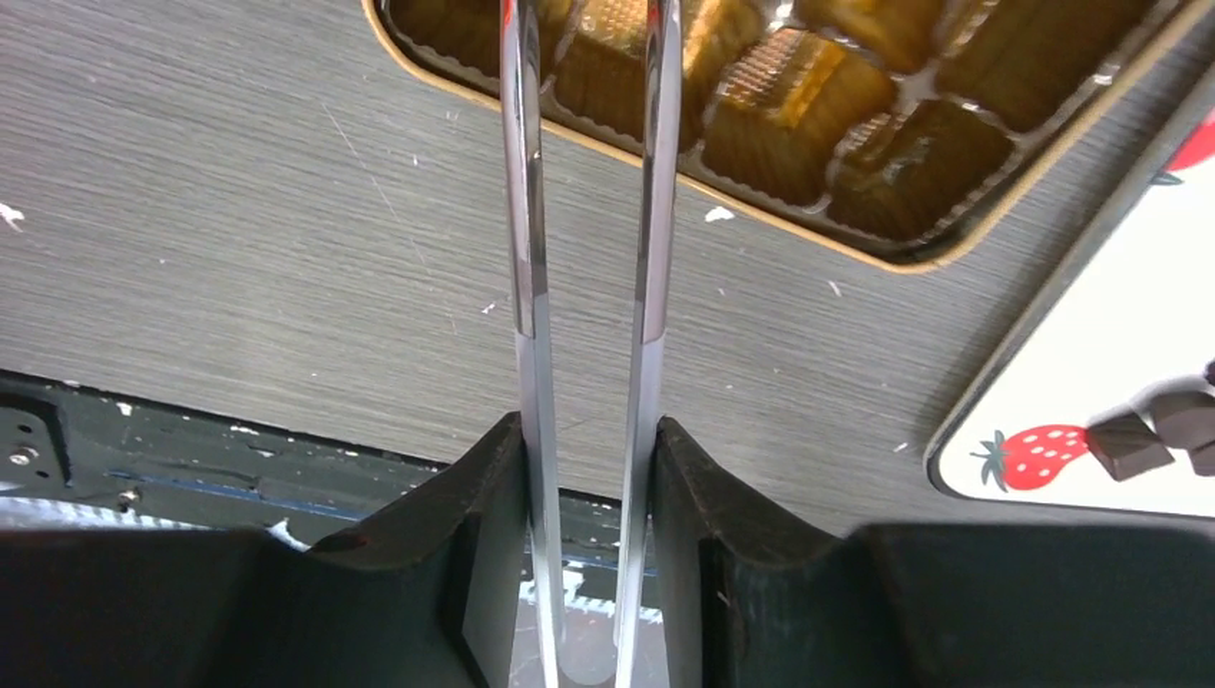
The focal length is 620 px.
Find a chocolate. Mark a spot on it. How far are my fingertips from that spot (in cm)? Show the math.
Where the fingertips would meet: at (587, 427), depth ≈ 14.9 cm
Chocolate: at (1128, 447), depth ≈ 30.3 cm
Forward = object depth − fingertip depth = 30.3 − 14.9 = 15.4 cm
Right of the fingertips ≈ 26.4 cm
Down from the fingertips ≈ 2.9 cm
Straight-line distance = √(forward² + right² + down²) = √(15.4² + 26.4² + 2.9²) = 30.7 cm
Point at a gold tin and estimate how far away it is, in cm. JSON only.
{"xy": [883, 113], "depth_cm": 16.4}
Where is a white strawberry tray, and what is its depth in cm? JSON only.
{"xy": [1111, 340], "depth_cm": 28.2}
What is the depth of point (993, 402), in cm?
30.6
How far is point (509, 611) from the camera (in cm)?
12.1
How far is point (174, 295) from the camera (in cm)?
26.9
